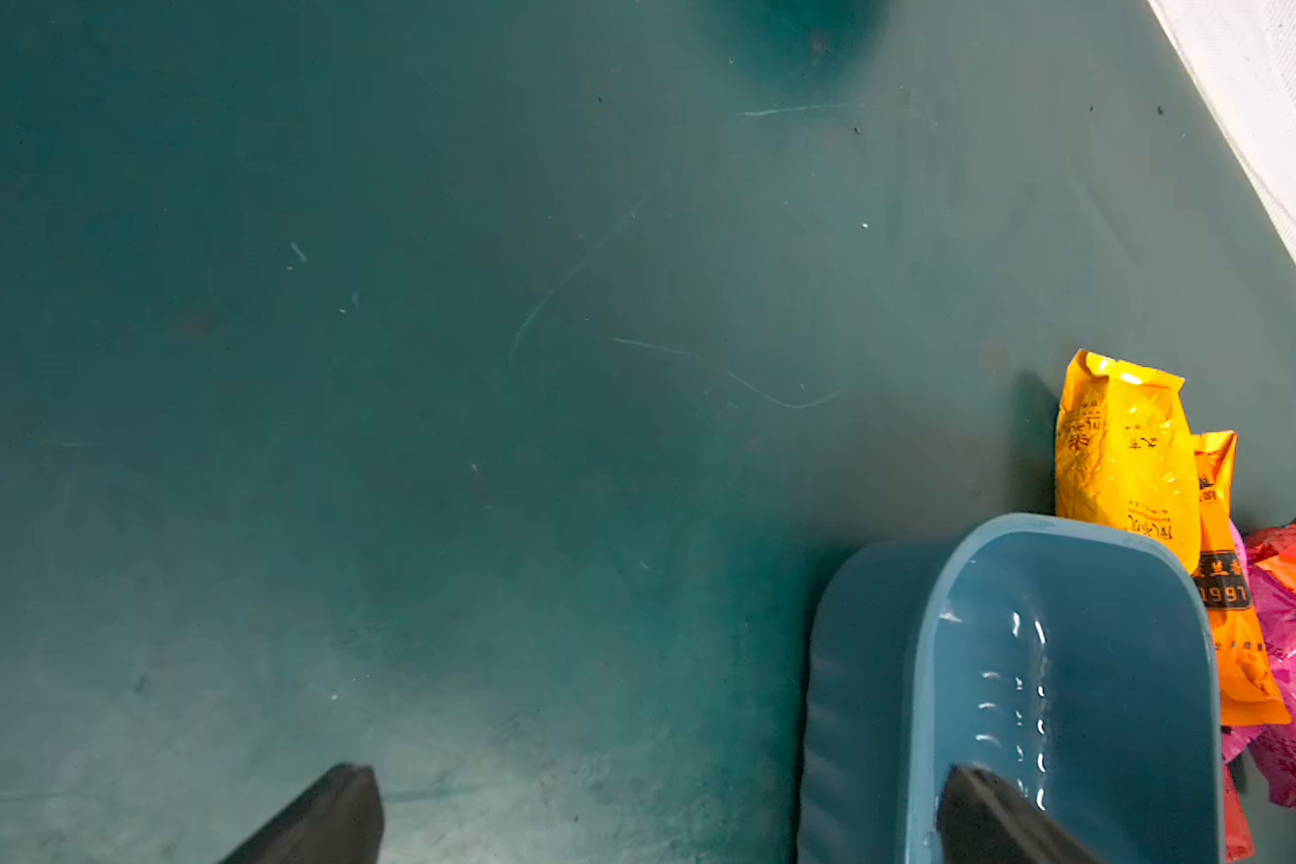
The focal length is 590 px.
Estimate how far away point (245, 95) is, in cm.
16.7
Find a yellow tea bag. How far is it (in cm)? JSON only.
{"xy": [1126, 476], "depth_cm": 26.8}
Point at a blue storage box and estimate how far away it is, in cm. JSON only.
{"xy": [1015, 649], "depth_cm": 26.7}
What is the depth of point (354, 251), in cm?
17.5
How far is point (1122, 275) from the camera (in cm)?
34.3
